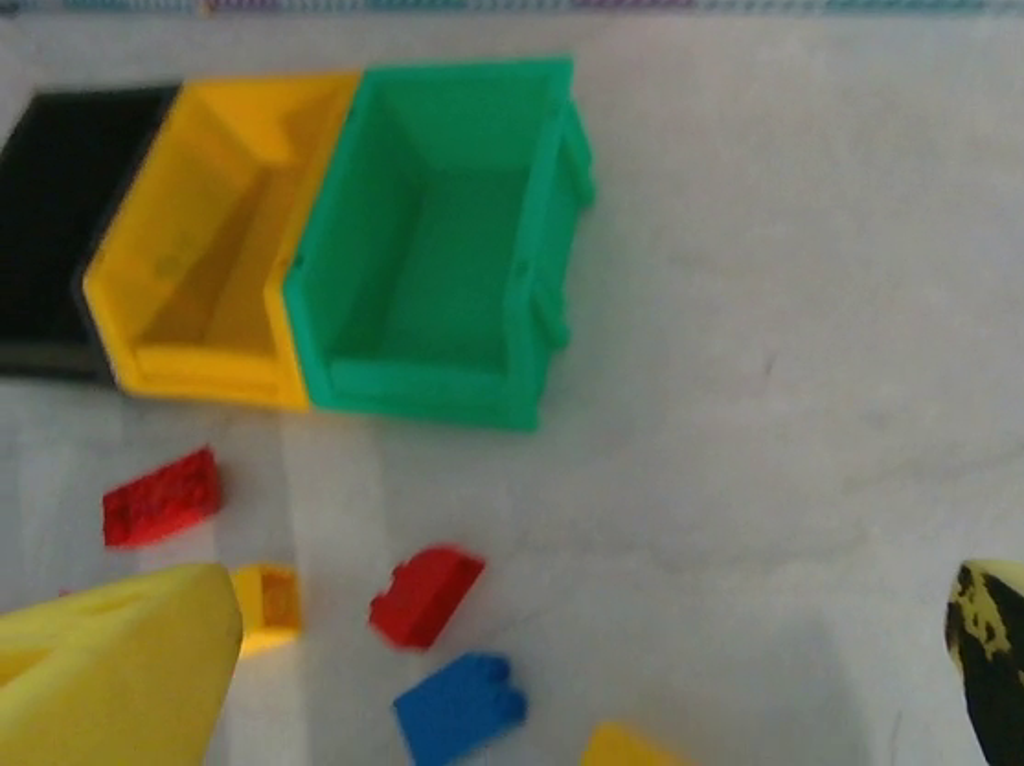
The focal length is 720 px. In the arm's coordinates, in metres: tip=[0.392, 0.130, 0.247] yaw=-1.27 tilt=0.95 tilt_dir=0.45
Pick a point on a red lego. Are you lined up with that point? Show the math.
Red lego: pixel (425, 594)
Where the gripper would land if lowered straight down: (706, 669)
Error right in the picture: about -0.114 m
Error up in the picture: about 0.029 m
Picture right, in the arm's axes = (cos(yaw), sin(yaw)) = (cos(-1.27), sin(-1.27)) = (0.296, -0.955)
Picture up, in the arm's axes = (-sin(yaw), cos(yaw)) = (0.955, 0.296)
Move = error right * picture right + error up * picture up = -0.114 * (0.296, -0.955) + 0.029 * (0.955, 0.296) = (-0.006, 0.117) m
Goal = tip + move = (0.392, 0.130) + (-0.006, 0.117) = (0.386, 0.247) m
Length of the move = sqrt((-0.006)^2 + 0.117^2) = 0.117 m
Lined up (within 0.02 m)? 0.117 >= 0.02, so no
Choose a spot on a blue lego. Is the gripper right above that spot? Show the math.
Blue lego: pixel (462, 706)
Where the gripper would land if lowered straight down: (706, 669)
Error right in the picture: about -0.095 m
Error up in the picture: about -0.013 m
Picture right, in the arm's axes = (cos(yaw), sin(yaw)) = (cos(-1.27), sin(-1.27)) = (0.296, -0.955)
Picture up, in the arm's axes = (-sin(yaw), cos(yaw)) = (0.955, 0.296)
Move = error right * picture right + error up * picture up = -0.095 * (0.296, -0.955) + (-0.013) * (0.955, 0.296) = (-0.041, 0.087) m
Goal = tip + move = (0.392, 0.130) + (-0.041, 0.087) = (0.351, 0.217) m
Length of the move = sqrt((-0.041)^2 + 0.087^2) = 0.096 m
Lined up (within 0.02 m)? 0.096 >= 0.02, so no
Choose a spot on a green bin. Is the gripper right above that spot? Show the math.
Green bin: pixel (440, 243)
Where the gripper would land if lowered straight down: (706, 669)
Error right in the picture: about -0.135 m
Error up in the picture: about 0.228 m
Picture right, in the arm's axes = (cos(yaw), sin(yaw)) = (cos(-1.27), sin(-1.27)) = (0.296, -0.955)
Picture up, in the arm's axes = (-sin(yaw), cos(yaw)) = (0.955, 0.296)
Move = error right * picture right + error up * picture up = -0.135 * (0.296, -0.955) + 0.228 * (0.955, 0.296) = (0.178, 0.196) m
Goal = tip + move = (0.392, 0.130) + (0.178, 0.196) = (0.570, 0.326) m
Length of the move = sqrt(0.178^2 + 0.196^2) = 0.265 m
Lined up (within 0.02 m)? 0.265 >= 0.02, so no
